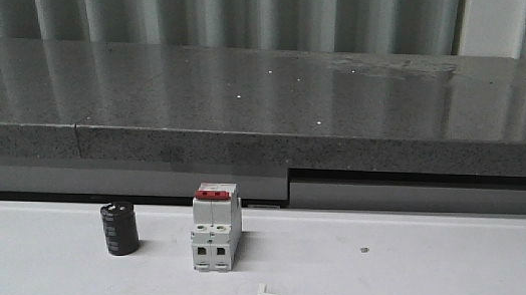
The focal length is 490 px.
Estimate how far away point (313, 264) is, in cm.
48.5
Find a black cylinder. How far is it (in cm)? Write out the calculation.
Position in the image: (118, 219)
Edge pixels: (115, 201), (124, 254)
Span in pixels = sqrt((124 - 115)^2 + (254 - 201)^2) = 54 px
True span: about 5.2 cm
Distance from the camera = focal length * true span / span in pixels = 490 * 5.2 / 54 = 47.2 cm
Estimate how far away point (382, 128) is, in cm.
56.9
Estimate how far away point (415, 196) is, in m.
0.588
